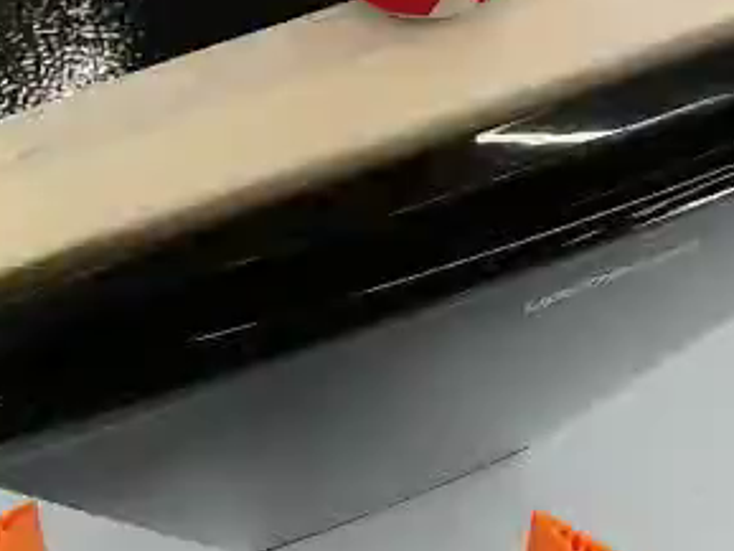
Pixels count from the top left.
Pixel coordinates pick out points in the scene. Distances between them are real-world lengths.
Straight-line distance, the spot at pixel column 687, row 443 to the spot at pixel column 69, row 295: 1.02 m.
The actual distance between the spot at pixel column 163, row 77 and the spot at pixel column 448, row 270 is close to 0.11 m.
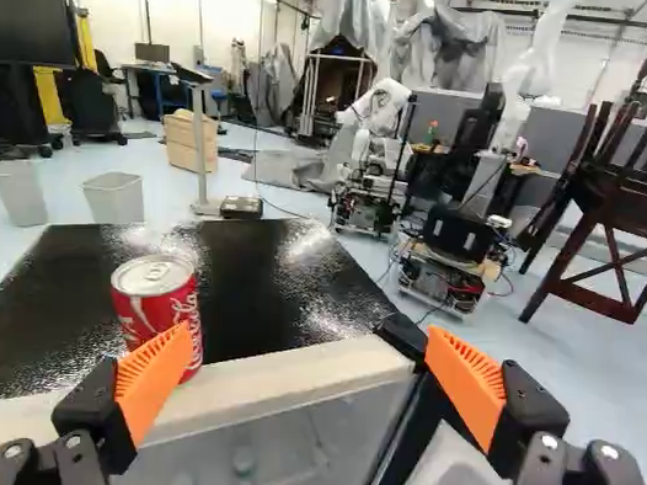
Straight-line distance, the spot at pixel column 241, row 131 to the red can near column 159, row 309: 6.88 m.
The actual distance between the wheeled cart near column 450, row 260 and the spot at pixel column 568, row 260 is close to 0.65 m.
